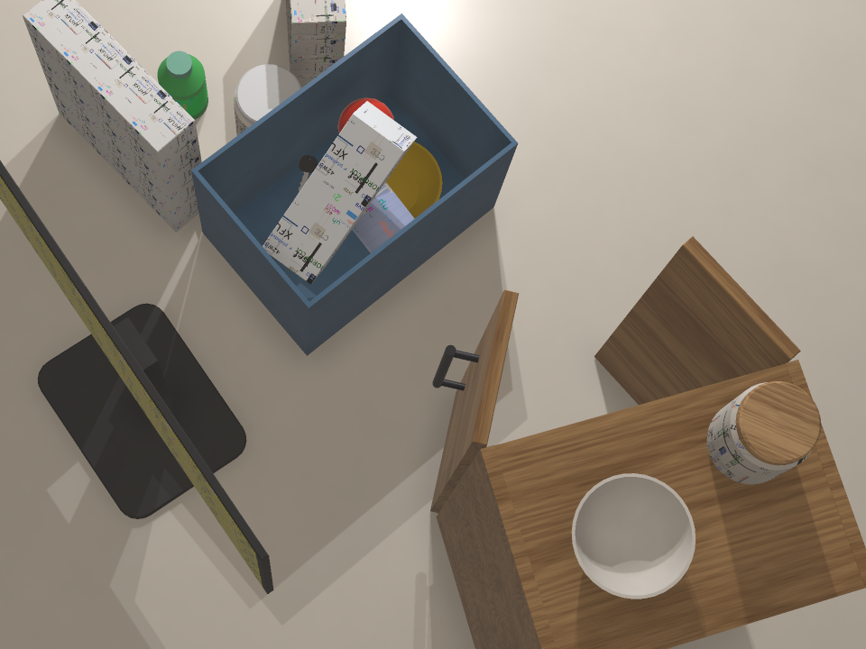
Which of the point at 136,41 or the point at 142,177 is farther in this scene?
the point at 136,41

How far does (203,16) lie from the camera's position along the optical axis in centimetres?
199.5

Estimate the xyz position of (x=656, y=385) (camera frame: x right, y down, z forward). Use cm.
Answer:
(25.6, 7.0, 181.3)

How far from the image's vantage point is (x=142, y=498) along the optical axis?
5.994 feet

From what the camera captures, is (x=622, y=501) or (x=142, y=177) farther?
(x=142, y=177)

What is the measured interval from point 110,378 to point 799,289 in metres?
0.851

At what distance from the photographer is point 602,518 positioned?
140.9 centimetres

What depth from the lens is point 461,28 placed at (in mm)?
2021

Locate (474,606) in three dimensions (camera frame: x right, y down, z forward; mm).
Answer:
(45, 311, 1740)

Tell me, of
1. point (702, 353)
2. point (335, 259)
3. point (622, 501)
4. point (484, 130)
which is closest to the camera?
point (622, 501)

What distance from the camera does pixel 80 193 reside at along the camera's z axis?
75.71 inches

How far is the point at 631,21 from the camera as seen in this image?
2.044 meters

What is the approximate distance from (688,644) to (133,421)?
0.700 m

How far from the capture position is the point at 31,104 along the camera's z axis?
6.386 ft

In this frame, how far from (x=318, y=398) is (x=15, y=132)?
49.8 cm

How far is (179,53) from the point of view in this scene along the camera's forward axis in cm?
185.7

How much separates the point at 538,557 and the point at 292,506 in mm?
518
